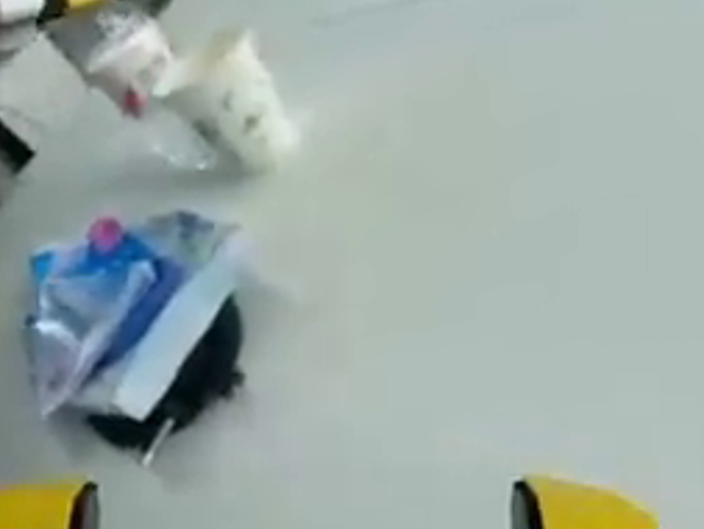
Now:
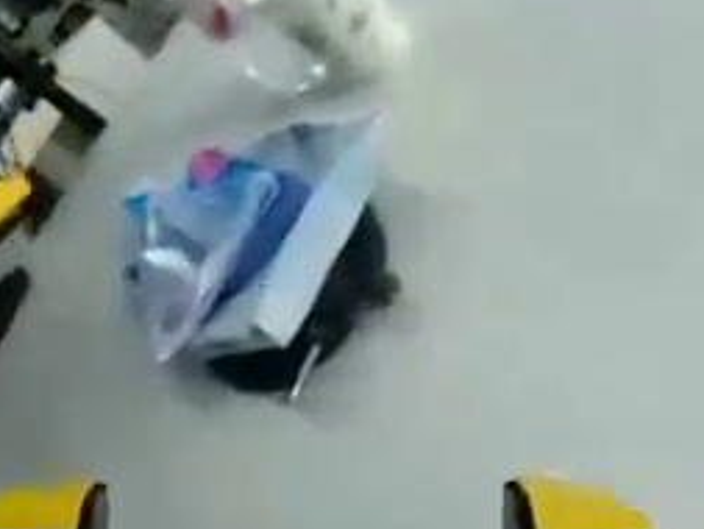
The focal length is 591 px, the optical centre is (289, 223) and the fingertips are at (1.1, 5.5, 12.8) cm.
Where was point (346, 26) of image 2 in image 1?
[239, 124]
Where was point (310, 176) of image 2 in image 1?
[184, 268]
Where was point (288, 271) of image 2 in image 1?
[149, 356]
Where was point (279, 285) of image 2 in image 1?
[141, 367]
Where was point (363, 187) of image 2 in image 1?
[221, 292]
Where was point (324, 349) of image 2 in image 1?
[176, 424]
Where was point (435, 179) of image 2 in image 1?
[295, 282]
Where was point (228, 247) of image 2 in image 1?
[107, 324]
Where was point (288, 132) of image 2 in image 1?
[176, 217]
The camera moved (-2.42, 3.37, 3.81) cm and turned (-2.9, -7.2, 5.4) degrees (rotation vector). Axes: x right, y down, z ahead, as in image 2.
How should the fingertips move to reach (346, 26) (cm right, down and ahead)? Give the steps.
Same point in image 1: (239, 124)
Lens distortion: too large to triangulate
Estimated depth: about 31.9 cm
Right of the camera: about 3.2 cm
Down from the camera: about -11.1 cm
Offset = (right, down, depth) - fingertips = (3.2, -11.1, 31.9) - (1.1, 5.5, 12.8) = (2.1, -16.6, 19.1) cm
Between the fingers? no
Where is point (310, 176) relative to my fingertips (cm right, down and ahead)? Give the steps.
Same point in image 1: (184, 268)
Lens distortion: small
With the camera's turn undone = (184, 268) rotated by (2.9, 7.2, -5.4) degrees = (263, 244)
Disparity in y = 244 - 176 = 68 px
Pixels from centre = 244 - 223 = 21 px
Depth = (focal length * move down - pixels from centre * move ahead) / disparity = (591 * 3.37 - 21 * 3.81) / 68 = (1991.67 - 80.01) / 68 = 1911.66 / 68 = 28.1 cm
Right of the camera = (x - centre x) * depth / focal length = (310 - 289) * 28.1 / 591 = 1.0 cm
Down from the camera = (y - centre y) * depth / focal length = (176 - 223) * 28.1 / 591 = -2.2 cm
Offset = (right, down, depth) - fingertips = (1.0, -2.2, 28.1) - (1.1, 5.5, 12.8) = (-0.1, -7.7, 15.3) cm
Between the fingers? no
